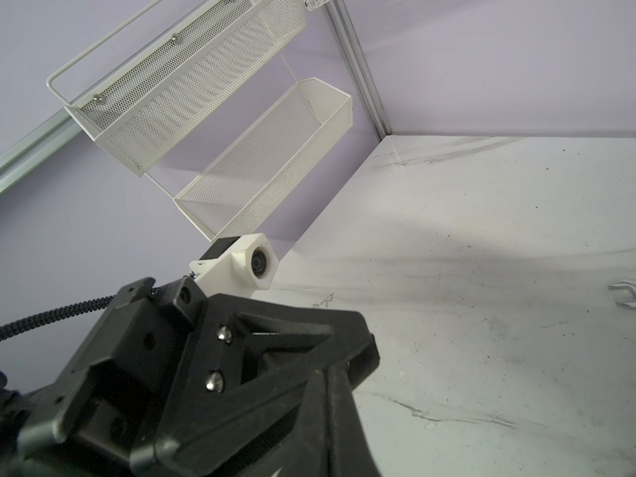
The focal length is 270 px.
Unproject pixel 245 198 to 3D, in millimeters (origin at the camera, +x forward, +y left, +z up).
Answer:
(526, 141, 74)

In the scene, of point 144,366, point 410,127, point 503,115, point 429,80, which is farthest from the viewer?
point 410,127

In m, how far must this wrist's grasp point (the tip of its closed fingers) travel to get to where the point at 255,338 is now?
0.05

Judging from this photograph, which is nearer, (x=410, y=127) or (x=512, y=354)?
(x=512, y=354)

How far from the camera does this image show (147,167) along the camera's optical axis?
352 millimetres

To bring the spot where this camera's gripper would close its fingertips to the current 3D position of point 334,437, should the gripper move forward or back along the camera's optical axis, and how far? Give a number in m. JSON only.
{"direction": "back", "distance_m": 0.029}

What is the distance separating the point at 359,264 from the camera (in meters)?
0.47

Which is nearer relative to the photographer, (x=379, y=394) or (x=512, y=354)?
(x=512, y=354)

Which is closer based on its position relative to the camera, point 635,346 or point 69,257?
point 635,346

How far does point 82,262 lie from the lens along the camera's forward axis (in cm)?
44.6

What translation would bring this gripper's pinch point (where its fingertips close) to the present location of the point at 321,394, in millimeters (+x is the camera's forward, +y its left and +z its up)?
(-15, 0, 4)

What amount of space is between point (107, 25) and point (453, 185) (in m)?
0.57

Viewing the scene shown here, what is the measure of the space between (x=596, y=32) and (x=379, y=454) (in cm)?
53.8

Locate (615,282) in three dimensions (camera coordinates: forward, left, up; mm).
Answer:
(266, -305, -42)

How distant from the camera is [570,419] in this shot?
230mm

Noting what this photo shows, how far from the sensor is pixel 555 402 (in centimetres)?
24.1

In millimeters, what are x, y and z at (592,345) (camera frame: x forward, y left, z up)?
(249, -261, -95)

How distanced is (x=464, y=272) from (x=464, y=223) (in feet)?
0.27

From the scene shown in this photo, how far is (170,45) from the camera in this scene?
407 mm

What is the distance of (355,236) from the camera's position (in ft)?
1.69

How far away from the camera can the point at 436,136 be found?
566 millimetres

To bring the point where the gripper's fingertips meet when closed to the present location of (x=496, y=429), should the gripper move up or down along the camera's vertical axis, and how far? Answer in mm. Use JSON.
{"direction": "down", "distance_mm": 121}

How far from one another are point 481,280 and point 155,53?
55.3 cm

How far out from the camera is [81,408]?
8.4 centimetres

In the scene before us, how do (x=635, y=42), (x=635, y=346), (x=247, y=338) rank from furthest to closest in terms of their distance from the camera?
(x=635, y=42), (x=635, y=346), (x=247, y=338)

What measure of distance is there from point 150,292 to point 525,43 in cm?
54.1

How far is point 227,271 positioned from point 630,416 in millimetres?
335
